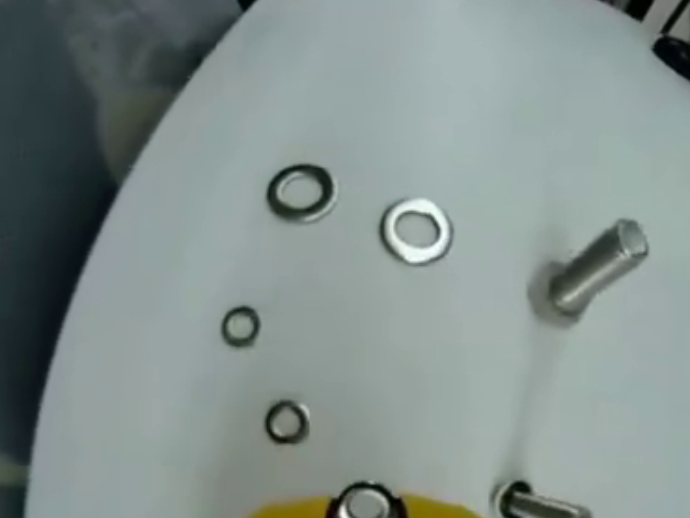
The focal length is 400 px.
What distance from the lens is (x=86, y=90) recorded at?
7.92 inches

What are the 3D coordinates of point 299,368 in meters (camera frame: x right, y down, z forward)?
(-0.020, 0.047, 0.166)

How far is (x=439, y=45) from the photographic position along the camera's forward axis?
0.880ft

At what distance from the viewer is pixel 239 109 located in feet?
0.771

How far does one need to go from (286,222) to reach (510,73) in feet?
0.671

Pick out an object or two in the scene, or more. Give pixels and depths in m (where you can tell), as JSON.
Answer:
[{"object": "small washer", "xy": [368, 509]}, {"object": "small bolt", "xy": [545, 513], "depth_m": 0.103}]

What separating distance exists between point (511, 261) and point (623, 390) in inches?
3.62

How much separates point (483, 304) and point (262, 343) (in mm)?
105

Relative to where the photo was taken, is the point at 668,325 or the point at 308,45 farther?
the point at 308,45

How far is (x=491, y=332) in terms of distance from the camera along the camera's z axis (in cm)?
17.3

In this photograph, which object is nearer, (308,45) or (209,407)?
(209,407)

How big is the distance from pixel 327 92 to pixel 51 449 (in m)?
0.264

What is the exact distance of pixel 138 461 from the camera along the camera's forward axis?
0.481 ft

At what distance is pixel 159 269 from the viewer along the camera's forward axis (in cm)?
18.7

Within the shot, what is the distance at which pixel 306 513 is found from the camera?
0.087 metres

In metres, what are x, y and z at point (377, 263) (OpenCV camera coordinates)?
(0.015, 0.002, 0.187)

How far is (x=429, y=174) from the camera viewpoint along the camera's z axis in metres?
0.211

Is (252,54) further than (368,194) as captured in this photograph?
Yes
